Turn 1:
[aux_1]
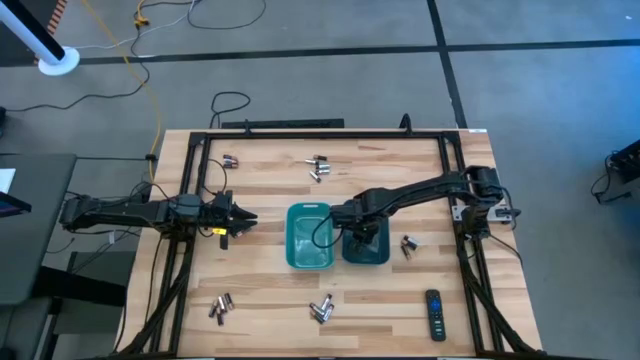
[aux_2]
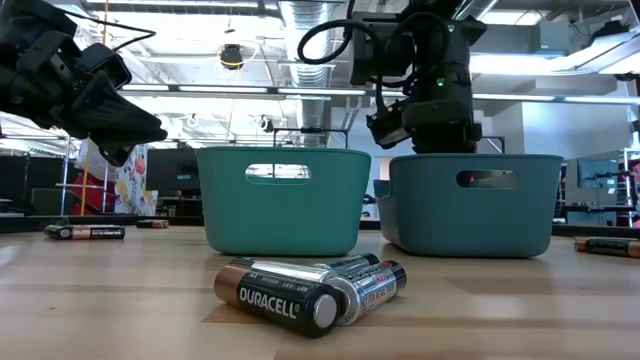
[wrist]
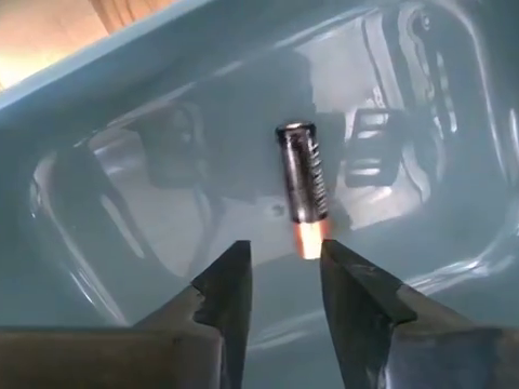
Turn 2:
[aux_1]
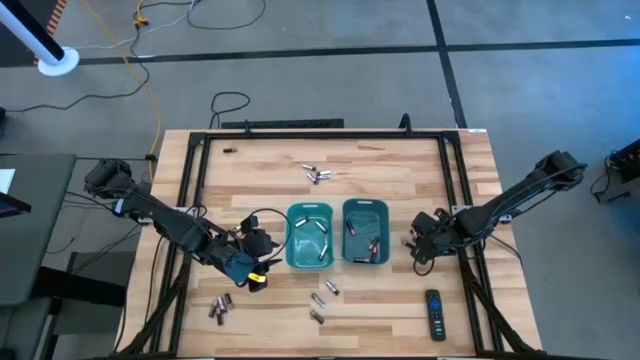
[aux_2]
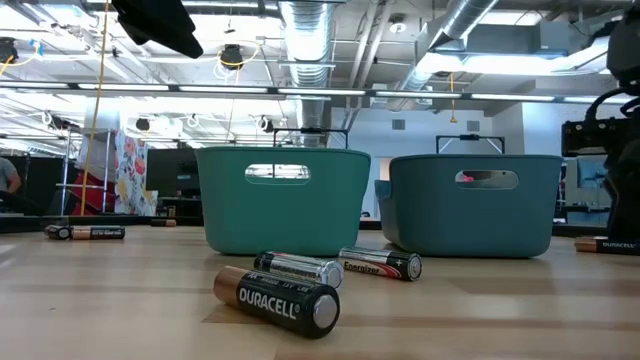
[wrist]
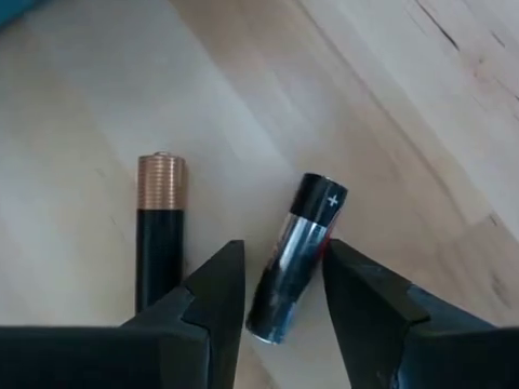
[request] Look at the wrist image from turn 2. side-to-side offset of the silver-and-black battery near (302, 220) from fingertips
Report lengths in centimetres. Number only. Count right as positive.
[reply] 0.5
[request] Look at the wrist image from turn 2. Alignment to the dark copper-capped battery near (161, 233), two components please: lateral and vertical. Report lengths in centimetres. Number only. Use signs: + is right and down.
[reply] (-3.5, -1.0)
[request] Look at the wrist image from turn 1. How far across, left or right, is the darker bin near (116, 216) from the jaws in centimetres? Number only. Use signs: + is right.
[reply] -6.4
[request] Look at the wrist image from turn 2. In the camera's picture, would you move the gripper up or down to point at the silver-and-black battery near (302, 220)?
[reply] up
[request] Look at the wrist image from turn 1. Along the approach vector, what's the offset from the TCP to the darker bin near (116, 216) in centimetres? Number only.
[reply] 3.4
